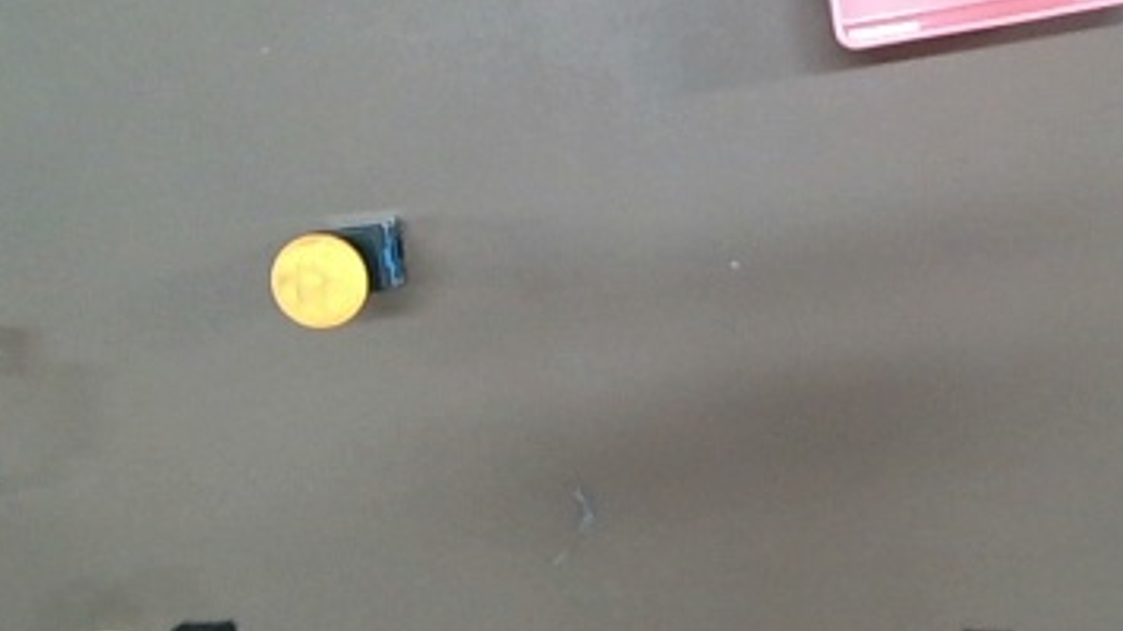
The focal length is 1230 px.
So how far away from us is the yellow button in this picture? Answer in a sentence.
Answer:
The distance between the lens and the yellow button is 49.0 cm.
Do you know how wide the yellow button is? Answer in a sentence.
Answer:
The real-world width of the yellow button is close to 3.8 cm.
